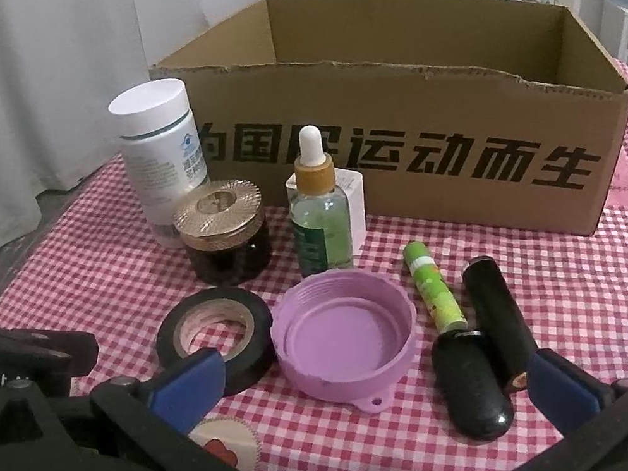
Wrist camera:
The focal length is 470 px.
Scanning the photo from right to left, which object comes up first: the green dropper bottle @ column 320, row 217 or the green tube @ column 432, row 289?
The green tube.
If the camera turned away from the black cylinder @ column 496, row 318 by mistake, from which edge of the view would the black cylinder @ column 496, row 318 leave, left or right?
Right.
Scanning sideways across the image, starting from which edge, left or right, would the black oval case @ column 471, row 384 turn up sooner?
Right.
